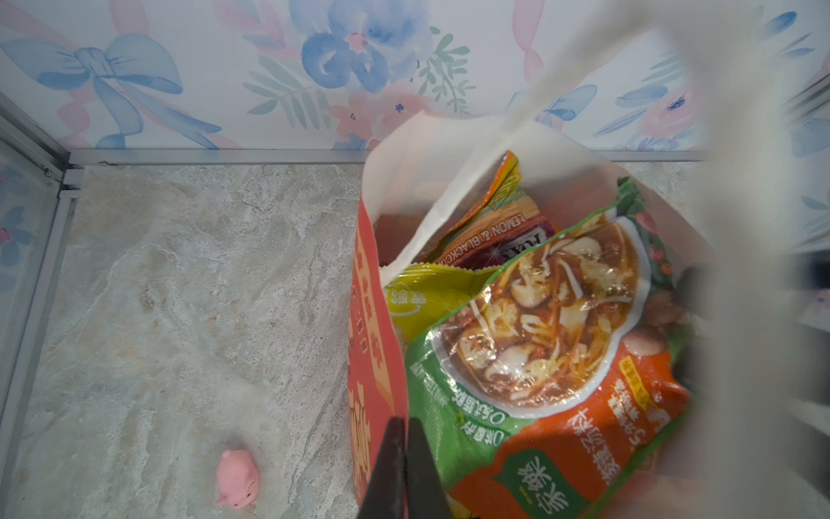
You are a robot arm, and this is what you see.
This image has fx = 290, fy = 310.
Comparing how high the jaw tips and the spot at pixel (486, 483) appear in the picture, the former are higher.
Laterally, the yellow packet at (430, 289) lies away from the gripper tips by 12 mm to the right.
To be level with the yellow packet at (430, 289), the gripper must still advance 63 mm.
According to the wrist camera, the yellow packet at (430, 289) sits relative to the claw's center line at 13 mm up.
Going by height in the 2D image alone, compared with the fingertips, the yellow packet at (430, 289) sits higher.
